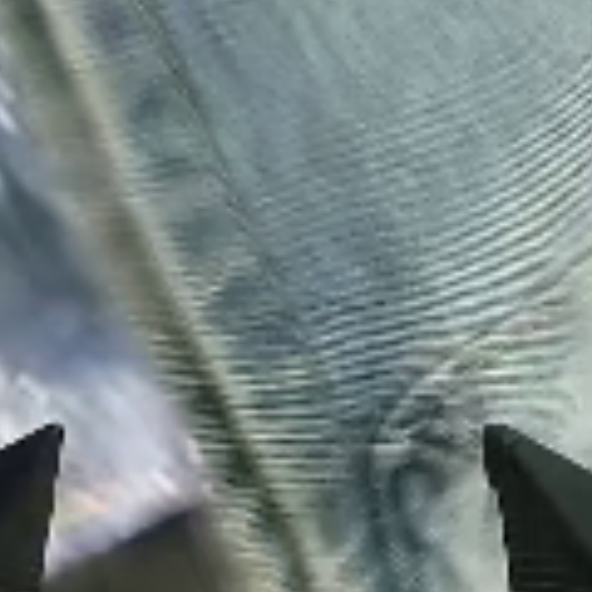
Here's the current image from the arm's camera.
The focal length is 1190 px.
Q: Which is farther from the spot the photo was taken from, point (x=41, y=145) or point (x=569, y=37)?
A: Point (x=569, y=37).
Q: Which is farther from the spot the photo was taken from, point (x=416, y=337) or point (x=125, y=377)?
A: Point (x=416, y=337).
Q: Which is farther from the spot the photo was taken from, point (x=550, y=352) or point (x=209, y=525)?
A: Point (x=550, y=352).
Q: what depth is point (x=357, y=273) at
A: About 27.1 cm.
